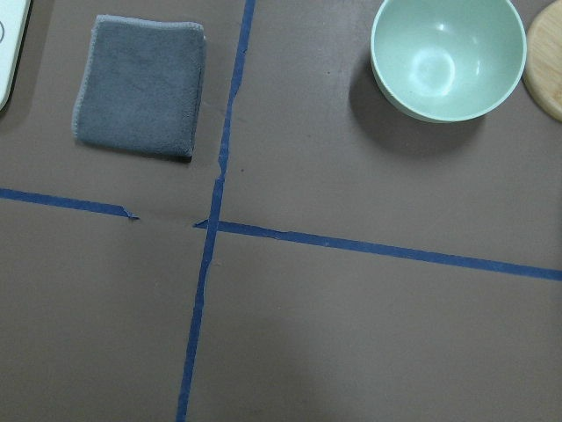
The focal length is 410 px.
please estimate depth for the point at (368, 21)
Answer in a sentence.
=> The point at (368, 21) is at a depth of 41.0 cm.
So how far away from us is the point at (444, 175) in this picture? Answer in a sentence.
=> The camera is separated from the point at (444, 175) by 40.0 cm.
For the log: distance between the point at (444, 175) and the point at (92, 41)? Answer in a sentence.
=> Taking depth into account, the point at (444, 175) and the point at (92, 41) are 37.2 cm apart.
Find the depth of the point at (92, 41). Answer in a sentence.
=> The distance from the camera to the point at (92, 41) is 40.1 cm.
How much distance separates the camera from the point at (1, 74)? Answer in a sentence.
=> From the lens, the point at (1, 74) is about 40.0 cm away.
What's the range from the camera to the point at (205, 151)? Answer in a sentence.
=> Relative to the camera, the point at (205, 151) sits at a depth of 40.2 cm.
